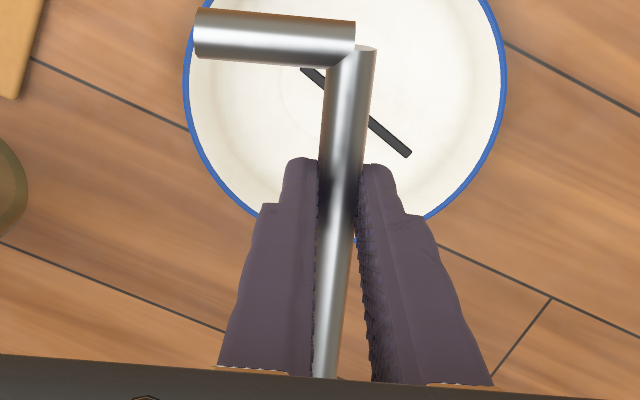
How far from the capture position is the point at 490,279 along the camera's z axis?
0.412m

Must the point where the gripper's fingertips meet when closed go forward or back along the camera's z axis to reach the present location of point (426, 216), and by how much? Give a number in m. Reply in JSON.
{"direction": "forward", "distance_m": 0.129}

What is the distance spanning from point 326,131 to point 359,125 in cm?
1.1

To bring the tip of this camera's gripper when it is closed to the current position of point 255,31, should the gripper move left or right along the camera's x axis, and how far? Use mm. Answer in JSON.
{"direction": "left", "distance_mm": 26}

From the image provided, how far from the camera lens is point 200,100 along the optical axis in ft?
1.053

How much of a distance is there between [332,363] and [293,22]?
13.1 cm

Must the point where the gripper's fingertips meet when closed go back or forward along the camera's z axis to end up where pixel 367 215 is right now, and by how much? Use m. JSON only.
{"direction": "back", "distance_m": 0.041}

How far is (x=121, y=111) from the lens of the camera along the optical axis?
36.6cm

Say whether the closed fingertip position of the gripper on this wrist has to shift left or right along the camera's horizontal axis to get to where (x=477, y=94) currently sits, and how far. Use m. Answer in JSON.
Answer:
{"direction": "right", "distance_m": 0.086}

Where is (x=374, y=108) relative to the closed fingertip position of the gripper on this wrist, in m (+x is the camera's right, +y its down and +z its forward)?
(0.029, -0.055, 0.148)

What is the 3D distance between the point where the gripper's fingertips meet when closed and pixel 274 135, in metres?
0.159

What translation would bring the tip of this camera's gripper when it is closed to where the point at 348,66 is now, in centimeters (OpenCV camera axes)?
(0.3, -3.9, -3.2)

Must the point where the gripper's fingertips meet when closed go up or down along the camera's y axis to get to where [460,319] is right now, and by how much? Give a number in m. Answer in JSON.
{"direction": "down", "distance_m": 0.028}

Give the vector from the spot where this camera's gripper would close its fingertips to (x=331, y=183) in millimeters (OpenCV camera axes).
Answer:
(-2, -2, -16)

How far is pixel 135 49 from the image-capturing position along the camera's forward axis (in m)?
0.350

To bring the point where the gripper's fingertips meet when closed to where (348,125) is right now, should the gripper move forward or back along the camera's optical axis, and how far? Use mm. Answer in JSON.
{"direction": "back", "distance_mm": 25}

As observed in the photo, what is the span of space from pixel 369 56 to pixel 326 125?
0.088 ft

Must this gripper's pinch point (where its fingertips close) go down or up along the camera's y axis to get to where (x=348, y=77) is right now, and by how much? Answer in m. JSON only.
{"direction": "up", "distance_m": 0.036}

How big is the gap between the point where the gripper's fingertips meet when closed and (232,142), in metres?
0.155

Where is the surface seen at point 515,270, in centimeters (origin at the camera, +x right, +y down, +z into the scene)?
(14.3, 5.2, 40.9)
